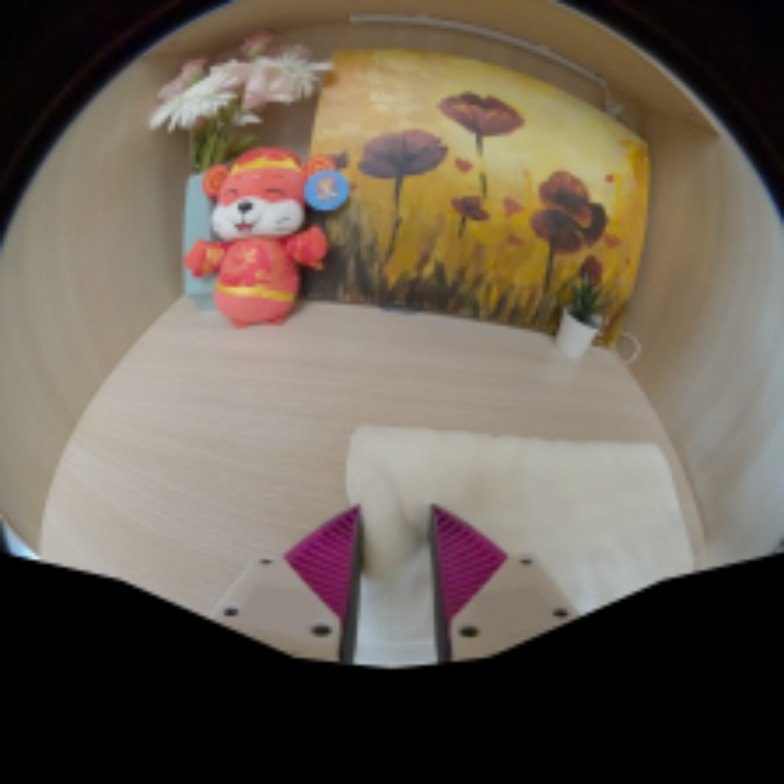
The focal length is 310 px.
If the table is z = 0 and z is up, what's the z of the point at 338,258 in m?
0.065 metres
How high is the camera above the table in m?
0.200 metres
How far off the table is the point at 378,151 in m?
0.209 metres
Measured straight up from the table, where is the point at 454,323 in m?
0.000 metres
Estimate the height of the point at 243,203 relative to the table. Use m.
0.155 metres
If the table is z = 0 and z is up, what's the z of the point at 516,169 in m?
0.217 metres
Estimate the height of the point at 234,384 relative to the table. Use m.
0.000 metres
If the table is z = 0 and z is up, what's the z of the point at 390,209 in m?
0.133 metres
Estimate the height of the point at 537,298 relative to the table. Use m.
0.051 metres
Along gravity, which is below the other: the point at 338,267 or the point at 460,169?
the point at 338,267
